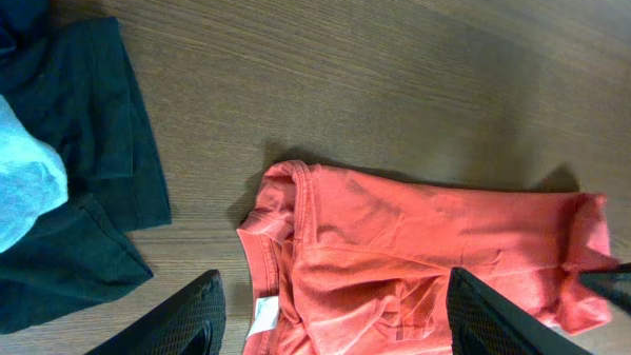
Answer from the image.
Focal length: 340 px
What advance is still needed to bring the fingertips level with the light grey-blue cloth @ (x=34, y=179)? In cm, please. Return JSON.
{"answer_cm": 10.6}
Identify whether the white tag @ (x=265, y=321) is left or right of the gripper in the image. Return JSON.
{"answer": "left"}
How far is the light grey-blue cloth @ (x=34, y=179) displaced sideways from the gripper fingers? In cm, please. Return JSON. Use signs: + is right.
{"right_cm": -18.0}
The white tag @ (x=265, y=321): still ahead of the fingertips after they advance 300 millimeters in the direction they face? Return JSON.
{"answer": false}
